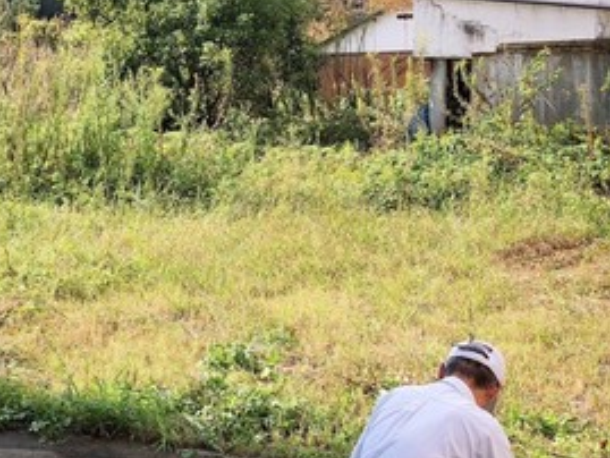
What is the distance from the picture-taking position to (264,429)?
17.4 ft

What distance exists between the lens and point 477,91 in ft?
47.5

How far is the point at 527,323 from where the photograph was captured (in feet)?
22.8

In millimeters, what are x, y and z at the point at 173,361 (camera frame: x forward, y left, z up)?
(6198, 793, -798)

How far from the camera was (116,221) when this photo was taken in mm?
10031

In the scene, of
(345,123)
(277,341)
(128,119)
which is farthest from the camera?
(345,123)

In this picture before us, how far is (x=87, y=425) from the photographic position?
5314mm

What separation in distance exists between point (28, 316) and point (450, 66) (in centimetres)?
1057

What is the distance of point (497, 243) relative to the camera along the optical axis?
916 centimetres

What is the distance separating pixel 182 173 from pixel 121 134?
3.11ft

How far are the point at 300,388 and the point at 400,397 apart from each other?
220 centimetres

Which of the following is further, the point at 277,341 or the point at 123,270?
the point at 123,270

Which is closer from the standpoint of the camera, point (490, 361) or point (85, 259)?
point (490, 361)

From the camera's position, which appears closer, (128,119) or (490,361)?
(490,361)

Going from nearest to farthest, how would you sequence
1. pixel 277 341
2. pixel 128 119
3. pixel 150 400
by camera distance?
1. pixel 150 400
2. pixel 277 341
3. pixel 128 119

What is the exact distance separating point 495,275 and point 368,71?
11031 mm

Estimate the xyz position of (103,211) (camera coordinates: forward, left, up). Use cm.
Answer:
(1035, 205, 17)

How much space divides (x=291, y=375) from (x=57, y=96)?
719cm

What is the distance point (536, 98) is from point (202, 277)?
26.1 feet

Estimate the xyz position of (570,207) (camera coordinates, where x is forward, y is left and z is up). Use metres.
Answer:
(10.09, -2.48, 0.21)

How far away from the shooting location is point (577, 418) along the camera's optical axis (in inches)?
213

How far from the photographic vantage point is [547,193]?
34.7ft

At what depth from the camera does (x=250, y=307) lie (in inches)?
289
